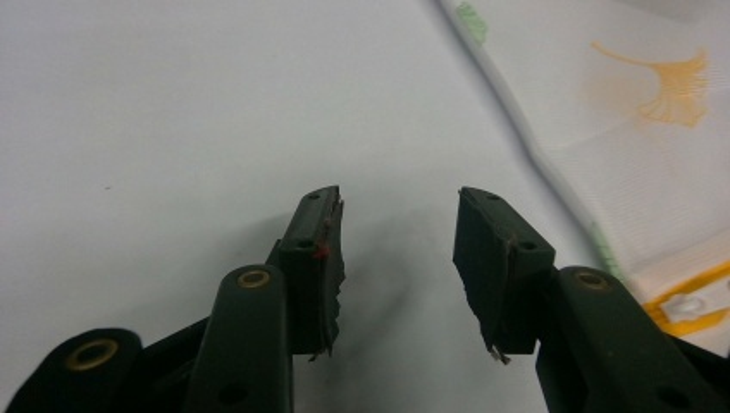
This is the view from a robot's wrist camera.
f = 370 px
- From the camera, how far is the surface at <629, 229>? Roughly is fine.
- 146 millimeters
- Is the leaf-printed bag seen at <655, 112> or is the surface at <50, 160> the farther one from the camera?
- The leaf-printed bag seen at <655, 112>
- What distance is the surface at <431, 73> from the camera at? Roughly is fine.
- 174 millimeters
- Would you say the surface at <587, 222> sits under 200 millimeters away from the camera? (yes/no)
- Yes
